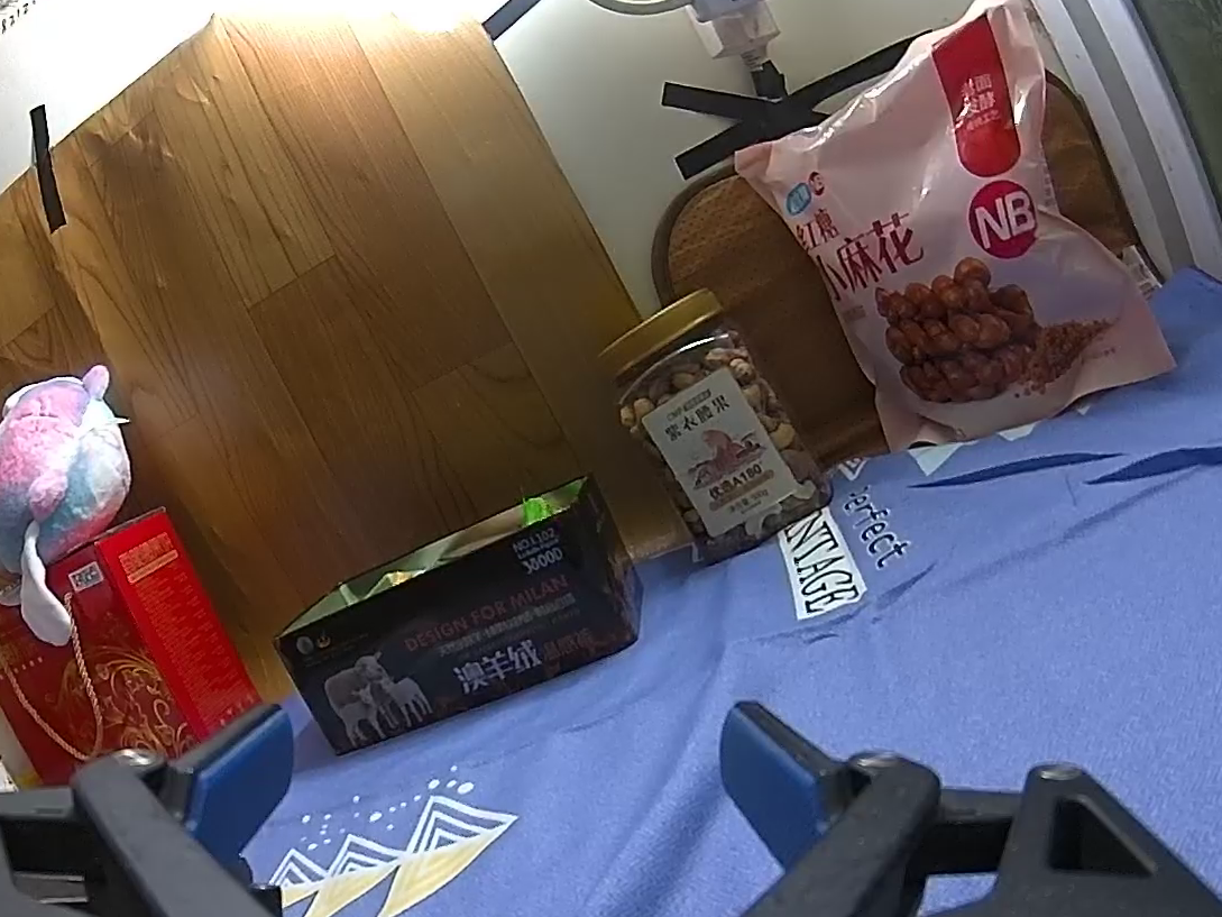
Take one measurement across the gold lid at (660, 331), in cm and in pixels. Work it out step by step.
Physical size: about 8.8 cm
Edges: (606, 368), (715, 295)
Apparent size = sqrt((715 - 606)^2 + (368 - 295)^2) = 131 px
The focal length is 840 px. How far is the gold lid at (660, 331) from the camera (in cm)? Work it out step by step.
Distance = focal length * physical size / apparent size = 840 * 8.8 / 131 = 56.4 cm
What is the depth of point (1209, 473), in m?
0.264
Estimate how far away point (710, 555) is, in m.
0.530
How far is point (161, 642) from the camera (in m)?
0.621
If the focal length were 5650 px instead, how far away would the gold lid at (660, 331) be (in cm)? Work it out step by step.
Distance = focal length * physical size / apparent size = 5650 * 8.8 / 131 = 379.5 cm
